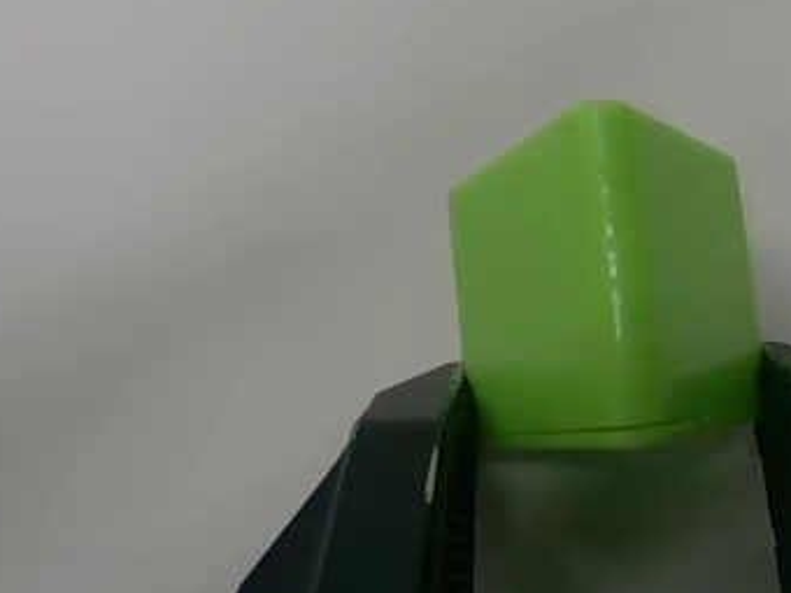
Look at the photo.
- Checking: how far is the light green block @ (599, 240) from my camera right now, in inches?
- about 3.0 inches
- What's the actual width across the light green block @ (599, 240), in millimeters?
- about 29 millimeters
